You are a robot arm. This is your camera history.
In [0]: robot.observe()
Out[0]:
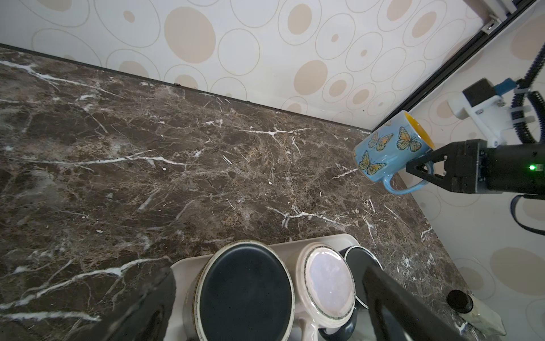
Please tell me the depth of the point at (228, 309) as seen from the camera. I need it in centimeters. 17.3
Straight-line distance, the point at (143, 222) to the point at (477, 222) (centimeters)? 84.9
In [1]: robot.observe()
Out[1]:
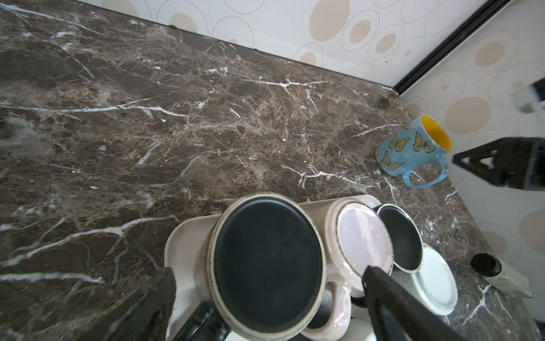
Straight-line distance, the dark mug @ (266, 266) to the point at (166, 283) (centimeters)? 7.8
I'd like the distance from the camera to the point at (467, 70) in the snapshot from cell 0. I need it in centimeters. 59.9
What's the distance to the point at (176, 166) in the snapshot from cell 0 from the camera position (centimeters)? 34.9
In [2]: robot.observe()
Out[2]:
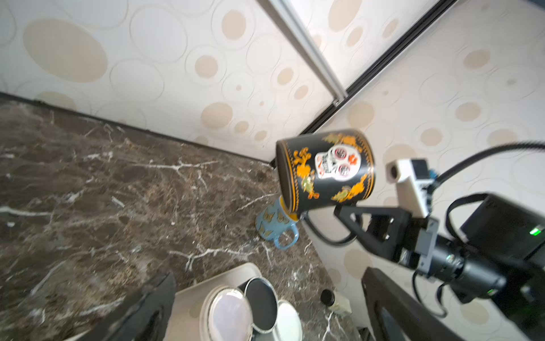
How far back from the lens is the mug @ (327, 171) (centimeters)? 23.4
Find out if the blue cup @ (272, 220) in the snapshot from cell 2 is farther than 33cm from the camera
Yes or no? yes
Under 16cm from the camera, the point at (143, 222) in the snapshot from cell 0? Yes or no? no
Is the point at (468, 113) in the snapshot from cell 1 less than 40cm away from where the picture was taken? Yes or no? no
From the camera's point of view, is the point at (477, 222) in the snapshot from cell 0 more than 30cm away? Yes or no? yes
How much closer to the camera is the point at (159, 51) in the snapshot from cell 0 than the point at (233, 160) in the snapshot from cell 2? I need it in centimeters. 28.7
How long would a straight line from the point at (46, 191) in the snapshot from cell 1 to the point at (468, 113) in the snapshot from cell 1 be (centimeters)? 94.7
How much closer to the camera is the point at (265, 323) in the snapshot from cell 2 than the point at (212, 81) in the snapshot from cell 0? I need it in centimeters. 20.2
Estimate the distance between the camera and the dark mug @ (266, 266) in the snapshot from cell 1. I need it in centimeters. 14.7
